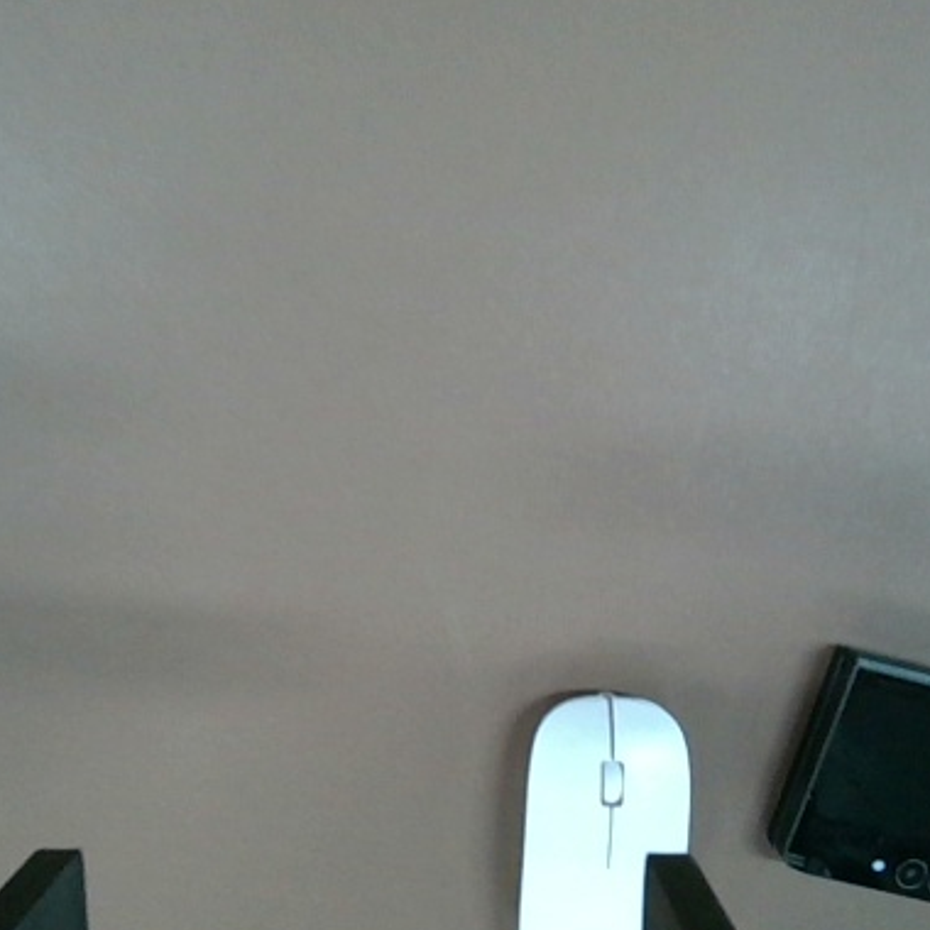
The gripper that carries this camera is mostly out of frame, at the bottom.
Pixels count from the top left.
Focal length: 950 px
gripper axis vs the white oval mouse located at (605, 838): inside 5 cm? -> No
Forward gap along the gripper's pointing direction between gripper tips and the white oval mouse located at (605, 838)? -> It's 6.2 in.
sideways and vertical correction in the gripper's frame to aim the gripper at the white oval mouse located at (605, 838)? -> It's 2.9 in right and 2.0 in down in the gripper's frame.
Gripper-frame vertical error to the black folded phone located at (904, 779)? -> Go 1.5 in down.
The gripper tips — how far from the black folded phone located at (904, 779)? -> 10.1 in in a straight line.
